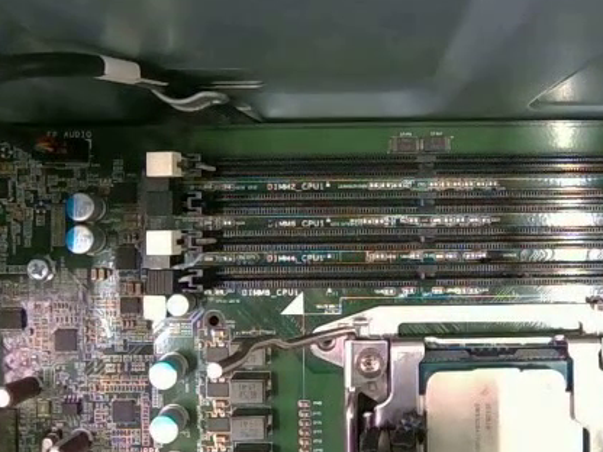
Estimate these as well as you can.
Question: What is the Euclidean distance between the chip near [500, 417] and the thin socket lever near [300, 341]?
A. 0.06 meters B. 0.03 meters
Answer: A

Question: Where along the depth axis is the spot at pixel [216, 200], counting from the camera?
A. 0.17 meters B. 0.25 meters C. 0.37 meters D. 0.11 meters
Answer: A

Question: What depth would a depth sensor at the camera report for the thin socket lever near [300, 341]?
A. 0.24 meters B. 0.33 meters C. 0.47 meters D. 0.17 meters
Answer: D

